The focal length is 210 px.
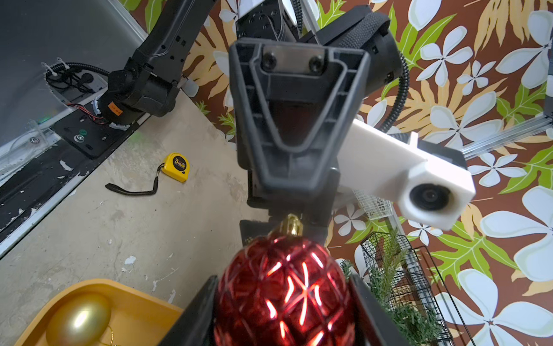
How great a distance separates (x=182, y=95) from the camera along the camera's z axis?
0.64 meters

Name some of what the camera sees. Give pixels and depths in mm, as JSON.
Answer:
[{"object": "gold ornament", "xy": [78, 321], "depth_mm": 260}, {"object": "yellow tape measure", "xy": [175, 168], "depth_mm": 489}]

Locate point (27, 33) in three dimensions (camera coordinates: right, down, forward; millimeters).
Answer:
(-412, -215, 358)

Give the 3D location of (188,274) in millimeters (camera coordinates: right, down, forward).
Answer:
(-180, 192, 449)

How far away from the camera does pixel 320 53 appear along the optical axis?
0.10 m

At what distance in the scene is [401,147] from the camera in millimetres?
128

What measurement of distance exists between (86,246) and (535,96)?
3.862 feet

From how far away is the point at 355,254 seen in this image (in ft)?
2.64

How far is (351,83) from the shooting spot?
90 mm

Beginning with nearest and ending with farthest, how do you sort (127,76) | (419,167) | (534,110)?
(419,167)
(127,76)
(534,110)

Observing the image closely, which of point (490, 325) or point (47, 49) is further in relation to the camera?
point (490, 325)

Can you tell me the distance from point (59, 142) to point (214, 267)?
36.0cm

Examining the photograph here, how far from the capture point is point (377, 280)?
0.30 meters

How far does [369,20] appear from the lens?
181 mm

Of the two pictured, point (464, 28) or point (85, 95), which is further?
point (464, 28)

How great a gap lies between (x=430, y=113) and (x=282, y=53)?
2.614ft

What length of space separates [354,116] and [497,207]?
2.739ft

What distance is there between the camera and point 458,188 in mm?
121
